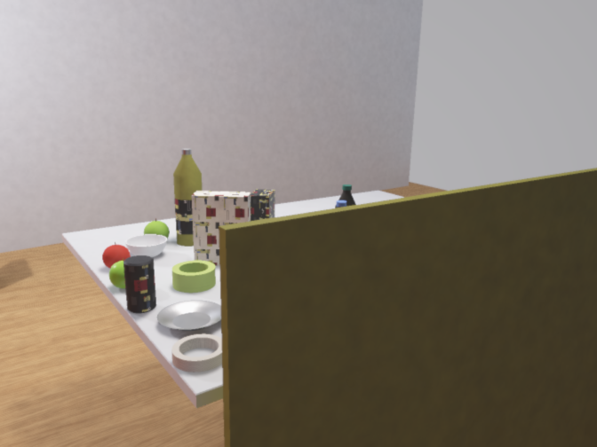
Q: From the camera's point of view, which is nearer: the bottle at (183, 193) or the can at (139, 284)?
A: The can, I think.
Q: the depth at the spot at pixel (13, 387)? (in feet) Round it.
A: Looks like 7 feet.
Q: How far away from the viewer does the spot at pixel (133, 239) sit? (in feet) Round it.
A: The camera is 5 feet from the spot at pixel (133, 239).
